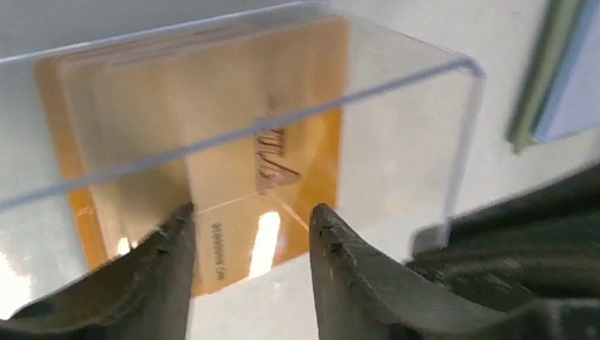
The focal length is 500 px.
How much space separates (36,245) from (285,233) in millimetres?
78

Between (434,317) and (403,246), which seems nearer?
(434,317)

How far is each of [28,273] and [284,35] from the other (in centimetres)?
10.6

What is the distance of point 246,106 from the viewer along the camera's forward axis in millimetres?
140

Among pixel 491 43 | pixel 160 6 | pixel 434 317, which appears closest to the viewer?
pixel 434 317

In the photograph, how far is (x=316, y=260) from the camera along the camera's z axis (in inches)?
4.98

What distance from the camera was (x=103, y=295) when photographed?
8.1 centimetres

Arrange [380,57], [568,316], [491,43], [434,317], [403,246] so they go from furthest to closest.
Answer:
[403,246]
[491,43]
[380,57]
[434,317]
[568,316]

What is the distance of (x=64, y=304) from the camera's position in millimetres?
75

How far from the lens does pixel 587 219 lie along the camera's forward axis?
11.6 centimetres

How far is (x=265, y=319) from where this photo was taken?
0.23m

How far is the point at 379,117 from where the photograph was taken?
0.653 ft

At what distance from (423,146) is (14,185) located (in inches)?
6.36

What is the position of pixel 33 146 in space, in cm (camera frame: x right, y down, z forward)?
(-7.3, -0.6, 12.9)

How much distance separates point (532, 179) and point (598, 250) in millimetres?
193

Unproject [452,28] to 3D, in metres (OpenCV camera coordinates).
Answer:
(0.058, -0.054, 0.195)

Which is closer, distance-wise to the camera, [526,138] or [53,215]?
[53,215]

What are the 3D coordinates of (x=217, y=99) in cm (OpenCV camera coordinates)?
(-2.3, -1.9, 13.5)

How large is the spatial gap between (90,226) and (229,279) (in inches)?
1.84

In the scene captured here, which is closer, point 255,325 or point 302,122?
point 302,122

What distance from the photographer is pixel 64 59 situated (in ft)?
0.39

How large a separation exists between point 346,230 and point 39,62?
0.287 ft

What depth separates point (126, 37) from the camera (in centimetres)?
12.9
